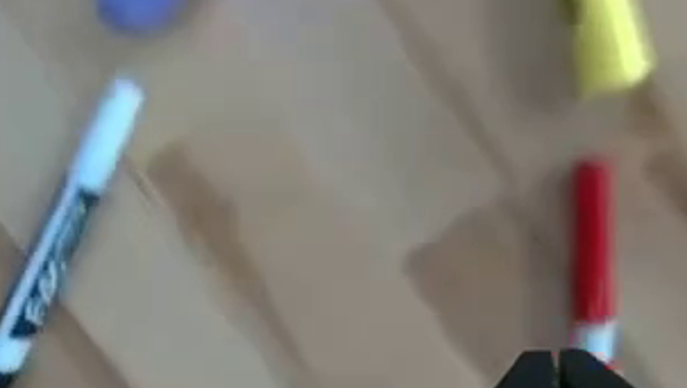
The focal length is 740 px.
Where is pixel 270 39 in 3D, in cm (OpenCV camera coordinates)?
(-1.9, -4.2, 21.5)

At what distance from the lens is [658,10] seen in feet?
0.647

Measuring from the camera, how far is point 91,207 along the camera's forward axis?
8.84 inches

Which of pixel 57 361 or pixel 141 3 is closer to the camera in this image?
pixel 141 3

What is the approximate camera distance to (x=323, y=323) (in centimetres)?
22.2

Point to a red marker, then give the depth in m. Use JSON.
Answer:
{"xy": [590, 248], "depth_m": 0.200}

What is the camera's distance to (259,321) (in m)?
0.225

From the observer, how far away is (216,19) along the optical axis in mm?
217

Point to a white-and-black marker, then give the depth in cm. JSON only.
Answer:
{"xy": [37, 287], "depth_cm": 22.6}

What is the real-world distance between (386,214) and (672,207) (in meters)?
0.084

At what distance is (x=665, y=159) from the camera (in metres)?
0.201

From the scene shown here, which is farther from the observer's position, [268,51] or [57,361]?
[57,361]

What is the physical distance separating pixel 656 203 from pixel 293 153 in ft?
0.347

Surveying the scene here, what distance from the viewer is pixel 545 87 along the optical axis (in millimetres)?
204

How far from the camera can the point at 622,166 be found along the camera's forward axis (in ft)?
0.666

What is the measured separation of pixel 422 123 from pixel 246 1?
5.8 cm

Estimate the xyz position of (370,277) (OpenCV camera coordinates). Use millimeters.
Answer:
(9, 25, 218)

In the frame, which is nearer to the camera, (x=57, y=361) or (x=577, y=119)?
(x=577, y=119)

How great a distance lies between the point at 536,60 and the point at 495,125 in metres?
0.022
